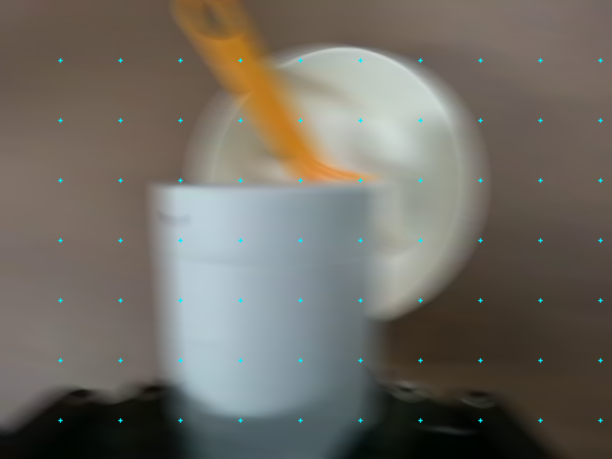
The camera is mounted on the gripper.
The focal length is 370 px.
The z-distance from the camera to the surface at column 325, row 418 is 87 millimeters.
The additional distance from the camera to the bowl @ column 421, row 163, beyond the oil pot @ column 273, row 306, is 88 millimeters.
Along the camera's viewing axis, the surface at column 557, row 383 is 183 millimeters out.
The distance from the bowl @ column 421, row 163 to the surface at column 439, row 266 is 47 millimeters.
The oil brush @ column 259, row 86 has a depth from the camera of 158 millimeters.
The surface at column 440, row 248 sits 154 millimeters from the camera.
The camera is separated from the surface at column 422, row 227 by 168 millimeters.
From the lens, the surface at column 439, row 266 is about 151 millimeters away.
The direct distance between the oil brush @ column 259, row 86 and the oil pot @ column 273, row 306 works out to 113 millimeters.
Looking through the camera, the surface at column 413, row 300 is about 152 millimeters away.
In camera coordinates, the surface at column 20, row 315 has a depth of 240 millimeters.
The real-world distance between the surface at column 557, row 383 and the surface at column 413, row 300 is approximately 99 millimeters.
